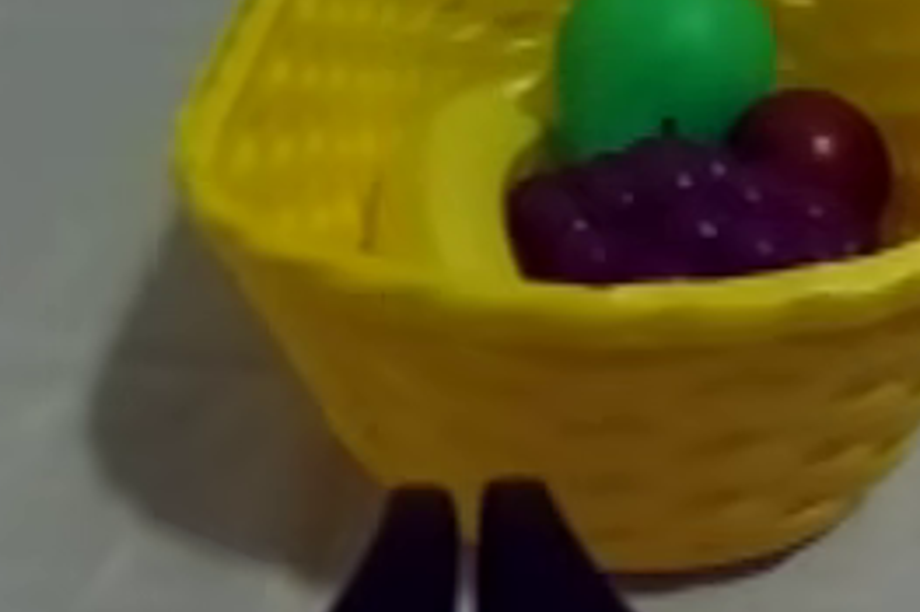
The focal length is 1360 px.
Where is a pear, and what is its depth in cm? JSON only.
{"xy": [669, 54], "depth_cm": 37.5}
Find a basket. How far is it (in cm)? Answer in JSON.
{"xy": [655, 428], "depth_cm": 26.1}
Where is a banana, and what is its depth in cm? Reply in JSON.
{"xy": [456, 176], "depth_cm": 41.1}
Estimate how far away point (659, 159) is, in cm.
33.7
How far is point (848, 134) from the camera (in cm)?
35.9
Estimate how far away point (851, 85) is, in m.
0.40
